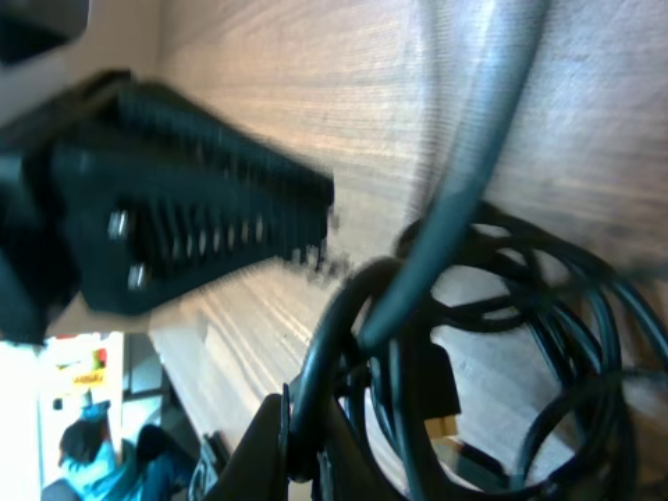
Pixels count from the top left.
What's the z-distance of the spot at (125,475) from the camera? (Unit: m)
2.126 m
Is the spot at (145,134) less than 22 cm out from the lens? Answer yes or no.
yes
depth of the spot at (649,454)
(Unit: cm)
16.5 cm
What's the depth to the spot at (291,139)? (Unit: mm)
370 mm
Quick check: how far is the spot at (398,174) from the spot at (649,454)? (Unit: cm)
16.9 cm
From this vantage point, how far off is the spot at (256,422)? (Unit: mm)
77 mm
